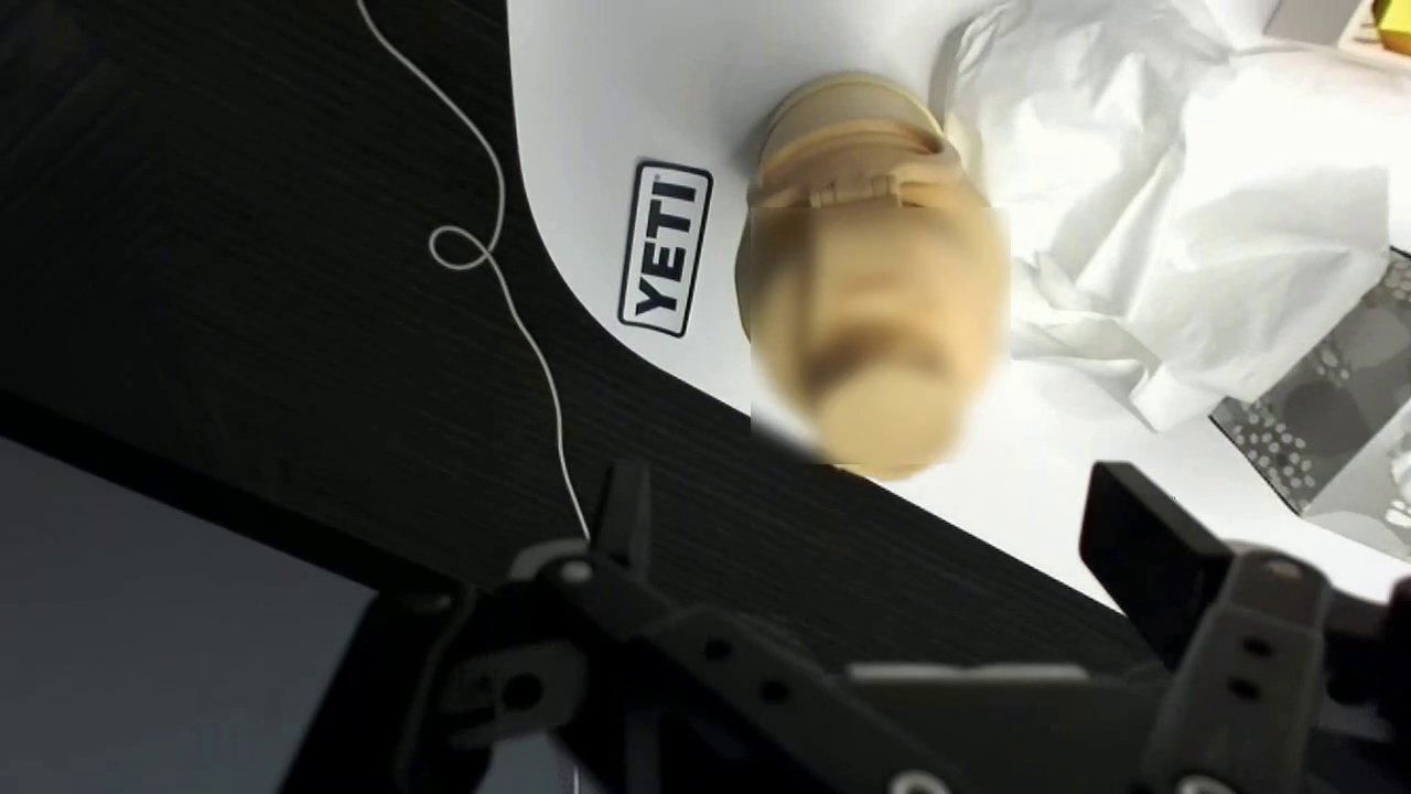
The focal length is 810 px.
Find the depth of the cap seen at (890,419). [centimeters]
21.3 cm
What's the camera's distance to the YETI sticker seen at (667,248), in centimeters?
46.6 cm
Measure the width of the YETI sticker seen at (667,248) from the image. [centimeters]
4.2 cm
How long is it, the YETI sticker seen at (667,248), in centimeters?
10.0 cm
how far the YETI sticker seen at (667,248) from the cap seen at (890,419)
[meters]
0.279 m
